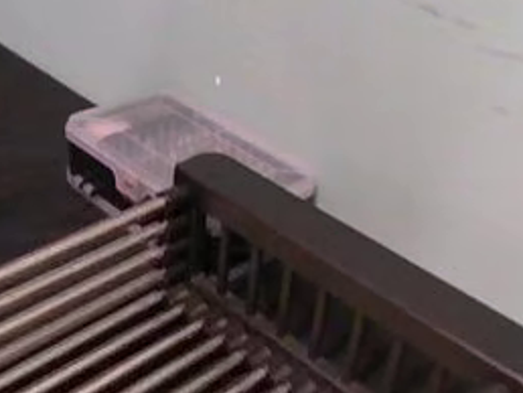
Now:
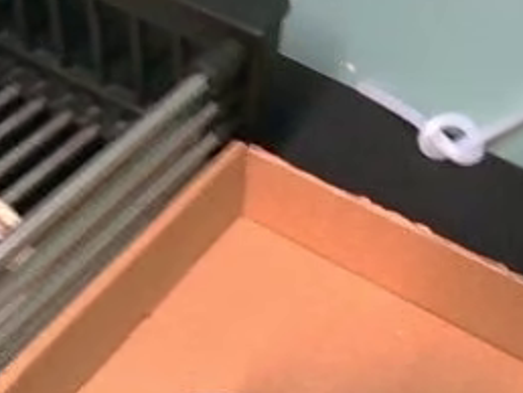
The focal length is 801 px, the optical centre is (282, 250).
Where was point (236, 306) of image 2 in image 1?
out of view
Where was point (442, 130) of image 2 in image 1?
out of view
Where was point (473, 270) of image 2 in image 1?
out of view
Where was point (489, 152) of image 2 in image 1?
out of view
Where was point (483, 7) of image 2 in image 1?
out of view
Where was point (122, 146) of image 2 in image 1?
out of view
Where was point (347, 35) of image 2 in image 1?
out of view
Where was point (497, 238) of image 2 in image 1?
out of view
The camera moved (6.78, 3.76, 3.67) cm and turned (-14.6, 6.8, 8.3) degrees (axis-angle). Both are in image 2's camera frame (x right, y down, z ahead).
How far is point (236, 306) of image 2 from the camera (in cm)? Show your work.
Same point in image 1: out of view, so can't triangulate
Depth by eye ≈ 31.1 cm
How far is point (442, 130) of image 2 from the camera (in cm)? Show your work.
Same point in image 1: out of view, so can't triangulate
Depth by eye ≈ 37.1 cm
